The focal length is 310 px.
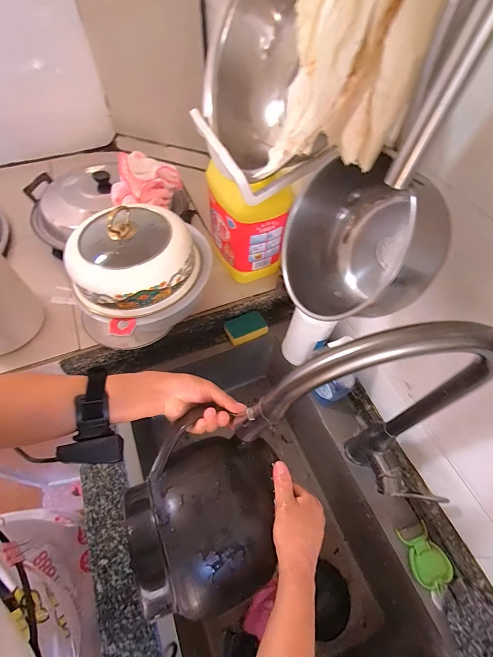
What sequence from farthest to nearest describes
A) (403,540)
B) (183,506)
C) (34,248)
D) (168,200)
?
(34,248)
(168,200)
(403,540)
(183,506)

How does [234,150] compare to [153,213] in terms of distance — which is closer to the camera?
[234,150]

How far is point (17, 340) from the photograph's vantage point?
0.635 m

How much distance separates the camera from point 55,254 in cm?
77.3

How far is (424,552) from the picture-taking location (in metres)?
0.505

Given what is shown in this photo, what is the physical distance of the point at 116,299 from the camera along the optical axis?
0.504 metres

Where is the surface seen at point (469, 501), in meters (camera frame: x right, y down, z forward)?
(0.322, 0.250, 0.446)

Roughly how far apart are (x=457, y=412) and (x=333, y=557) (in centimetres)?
46.8

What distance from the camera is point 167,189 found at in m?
0.715

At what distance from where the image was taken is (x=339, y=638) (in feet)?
1.917

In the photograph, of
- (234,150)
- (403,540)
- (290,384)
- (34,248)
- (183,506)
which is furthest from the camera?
(34,248)

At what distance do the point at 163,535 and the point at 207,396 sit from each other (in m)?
0.160

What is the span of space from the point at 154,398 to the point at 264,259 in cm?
43.7

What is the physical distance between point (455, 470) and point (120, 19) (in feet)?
4.285

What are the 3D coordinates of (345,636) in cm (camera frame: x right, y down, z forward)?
(18.7, 58.1, 58.3)

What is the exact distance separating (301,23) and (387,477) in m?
0.555

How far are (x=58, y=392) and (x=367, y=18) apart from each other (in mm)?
427

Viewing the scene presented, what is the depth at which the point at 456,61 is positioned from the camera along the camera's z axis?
0.175m

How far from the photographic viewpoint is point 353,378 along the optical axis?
59.1 cm

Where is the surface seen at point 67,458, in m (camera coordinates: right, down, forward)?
(-0.207, 0.151, 0.358)

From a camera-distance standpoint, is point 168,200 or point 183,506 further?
point 168,200

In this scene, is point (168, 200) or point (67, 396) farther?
point (168, 200)

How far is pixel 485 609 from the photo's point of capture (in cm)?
43.4
